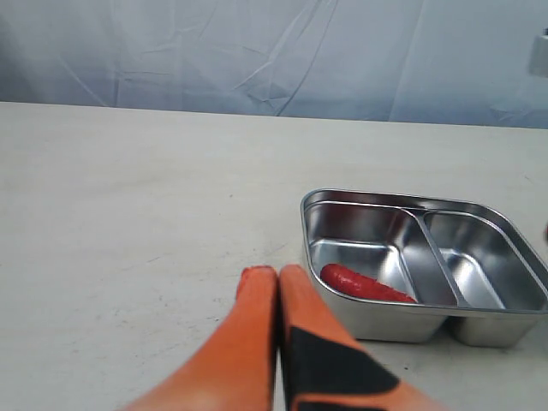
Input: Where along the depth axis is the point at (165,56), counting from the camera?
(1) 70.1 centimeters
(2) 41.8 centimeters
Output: (1) 70.1 centimeters
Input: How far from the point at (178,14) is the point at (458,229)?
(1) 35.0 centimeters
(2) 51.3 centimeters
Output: (2) 51.3 centimeters
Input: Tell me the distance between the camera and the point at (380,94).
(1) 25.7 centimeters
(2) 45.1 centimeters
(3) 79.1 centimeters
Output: (3) 79.1 centimeters
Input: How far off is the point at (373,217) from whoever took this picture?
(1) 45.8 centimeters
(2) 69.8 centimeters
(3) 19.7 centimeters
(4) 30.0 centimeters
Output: (1) 45.8 centimeters
